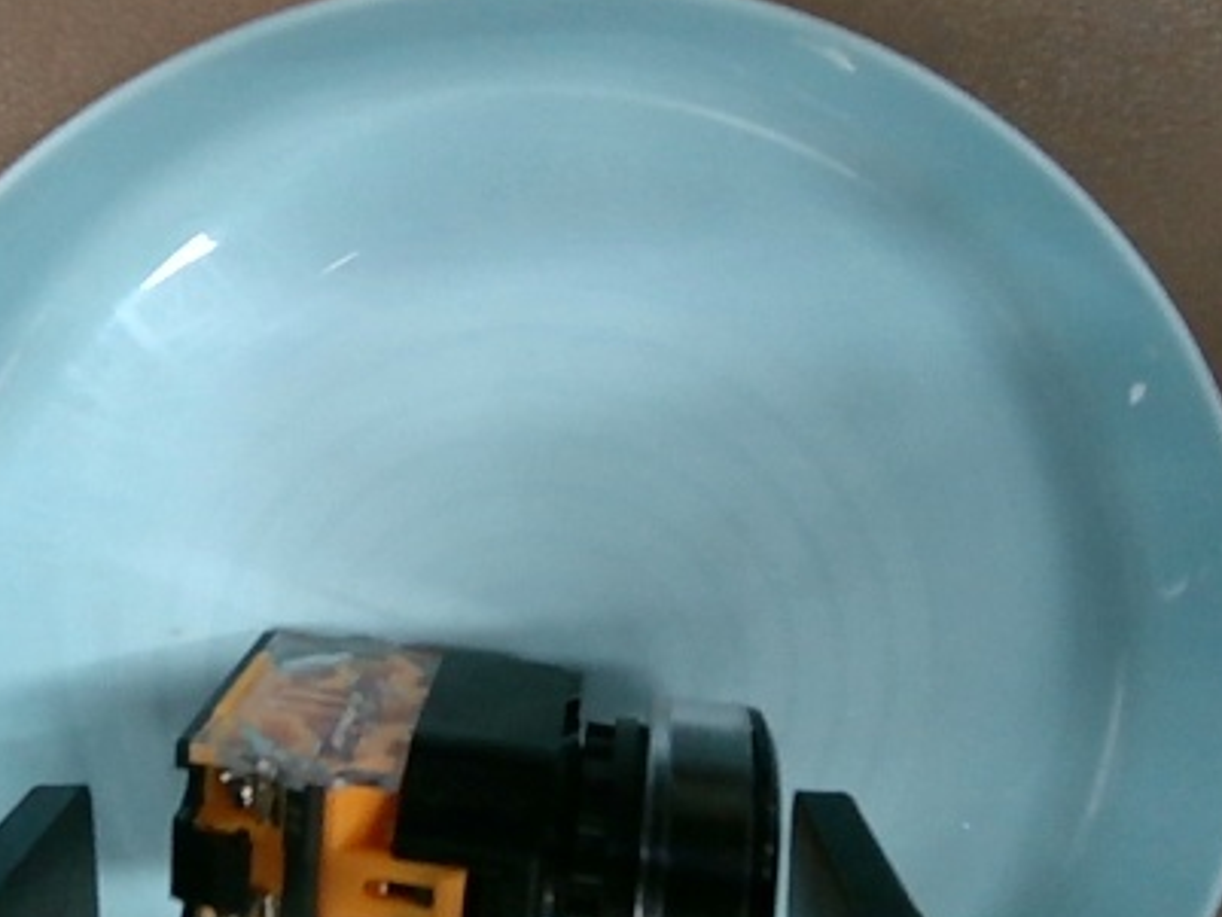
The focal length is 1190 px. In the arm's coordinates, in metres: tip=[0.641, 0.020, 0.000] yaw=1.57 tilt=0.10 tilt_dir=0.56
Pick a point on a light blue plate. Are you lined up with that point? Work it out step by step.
Light blue plate: pixel (611, 321)
Going straight down, the gripper lands at: (441, 855)
Offset right in the picture ≈ 0.023 m
Offset up in the picture ≈ 0.075 m
Picture right, in the arm's axes = (cos(yaw), sin(yaw)) = (cos(1.57), sin(1.57)) = (0.001, 1.000)
Picture up, in the arm's axes = (-sin(yaw), cos(yaw)) = (-1.000, 0.001)
Move = offset right × picture right + offset up × picture up = 0.023 × (0.001, 1.000) + 0.075 × (-1.000, 0.001) = (-0.075, 0.023) m
New position = tip + move = (0.641, 0.020) + (-0.075, 0.023) = (0.566, 0.043) m
Length of the move = √((-0.075)² + 0.023²) = 0.078 m
Lined up (within 0.02 m)? 0.078 ≥ 0.02, so no
